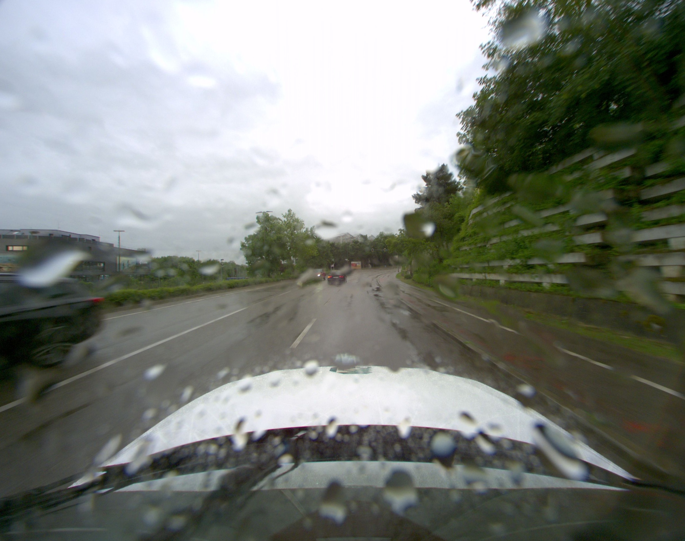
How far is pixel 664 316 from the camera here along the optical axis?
4.74 metres

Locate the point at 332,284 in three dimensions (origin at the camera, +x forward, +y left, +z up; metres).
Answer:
(25.16, 1.46, -1.46)

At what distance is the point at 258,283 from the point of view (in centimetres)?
2451

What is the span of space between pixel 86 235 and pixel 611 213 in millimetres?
112121

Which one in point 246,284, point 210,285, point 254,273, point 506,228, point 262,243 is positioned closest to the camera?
point 506,228

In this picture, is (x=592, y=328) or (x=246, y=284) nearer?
(x=592, y=328)

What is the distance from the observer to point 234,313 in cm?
882

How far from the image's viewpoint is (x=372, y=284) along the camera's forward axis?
24.1 meters

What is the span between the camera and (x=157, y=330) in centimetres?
645

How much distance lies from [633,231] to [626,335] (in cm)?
294

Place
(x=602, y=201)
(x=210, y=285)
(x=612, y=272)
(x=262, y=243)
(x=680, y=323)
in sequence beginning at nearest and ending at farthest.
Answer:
(x=680, y=323)
(x=612, y=272)
(x=602, y=201)
(x=210, y=285)
(x=262, y=243)

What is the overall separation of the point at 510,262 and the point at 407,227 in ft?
49.4

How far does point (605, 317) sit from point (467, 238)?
9494 mm

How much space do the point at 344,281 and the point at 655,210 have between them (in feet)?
64.7

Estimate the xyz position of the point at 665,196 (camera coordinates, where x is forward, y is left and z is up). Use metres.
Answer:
(6.12, -7.61, 1.71)

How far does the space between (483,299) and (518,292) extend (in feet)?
6.61

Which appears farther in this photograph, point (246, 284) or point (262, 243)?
point (262, 243)

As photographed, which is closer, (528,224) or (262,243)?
(528,224)

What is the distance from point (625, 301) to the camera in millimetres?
5476

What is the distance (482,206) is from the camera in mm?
14985

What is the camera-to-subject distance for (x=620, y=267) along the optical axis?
263 inches

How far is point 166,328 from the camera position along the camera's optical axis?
6.71 metres

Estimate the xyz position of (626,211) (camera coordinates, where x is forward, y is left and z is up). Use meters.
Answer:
(6.61, -7.19, 1.46)
